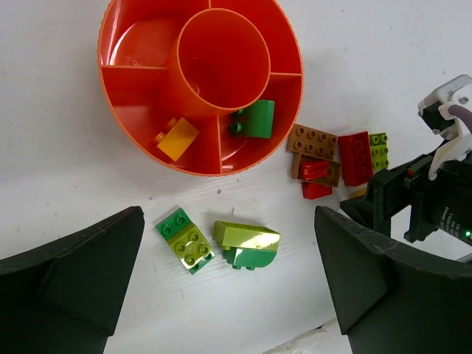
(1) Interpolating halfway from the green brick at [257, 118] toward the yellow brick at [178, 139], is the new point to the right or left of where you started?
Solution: Left
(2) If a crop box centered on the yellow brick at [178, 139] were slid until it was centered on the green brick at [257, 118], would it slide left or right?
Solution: Right
